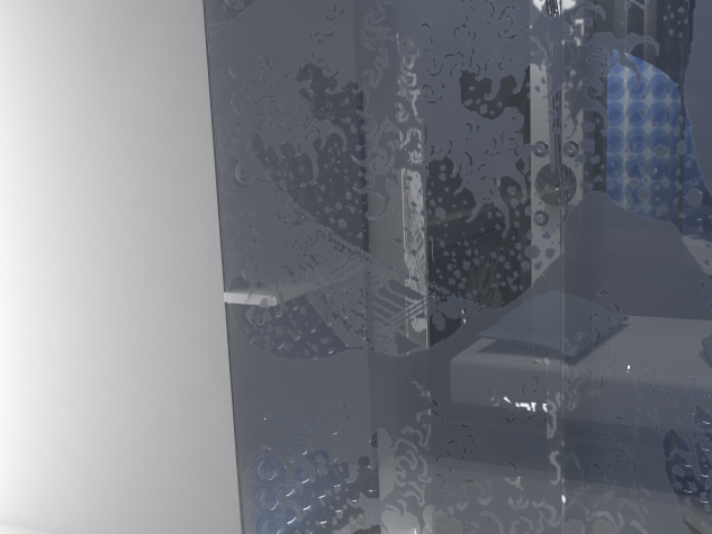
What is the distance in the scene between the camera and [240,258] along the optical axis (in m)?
2.92

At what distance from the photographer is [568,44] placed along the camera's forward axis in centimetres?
235

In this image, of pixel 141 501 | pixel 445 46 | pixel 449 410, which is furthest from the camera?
pixel 141 501

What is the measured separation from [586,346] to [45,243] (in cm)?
179

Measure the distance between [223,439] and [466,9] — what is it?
58.6 inches

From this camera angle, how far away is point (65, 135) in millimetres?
3160

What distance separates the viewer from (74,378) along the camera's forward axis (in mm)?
3331

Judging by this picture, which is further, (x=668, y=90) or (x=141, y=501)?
(x=141, y=501)

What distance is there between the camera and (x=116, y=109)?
3053 millimetres

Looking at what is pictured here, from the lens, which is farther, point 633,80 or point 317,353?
point 317,353

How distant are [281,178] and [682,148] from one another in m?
1.10

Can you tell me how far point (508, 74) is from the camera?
245cm

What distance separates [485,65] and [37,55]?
1.47 meters

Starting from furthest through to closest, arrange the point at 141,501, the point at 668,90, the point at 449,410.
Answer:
the point at 141,501 → the point at 449,410 → the point at 668,90

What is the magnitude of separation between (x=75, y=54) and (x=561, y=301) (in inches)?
65.2

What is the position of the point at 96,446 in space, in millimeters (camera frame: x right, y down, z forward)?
(-857, 596, 3345)

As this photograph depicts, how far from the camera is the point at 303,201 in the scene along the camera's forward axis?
2.79m

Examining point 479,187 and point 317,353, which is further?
point 317,353

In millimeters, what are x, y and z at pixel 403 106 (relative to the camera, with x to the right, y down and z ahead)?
(124, -417, 2597)

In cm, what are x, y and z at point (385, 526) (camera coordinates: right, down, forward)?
(8, 75, 286)

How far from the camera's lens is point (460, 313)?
2.63 metres

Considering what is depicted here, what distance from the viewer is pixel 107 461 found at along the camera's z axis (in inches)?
131

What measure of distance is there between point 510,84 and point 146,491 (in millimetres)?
1789
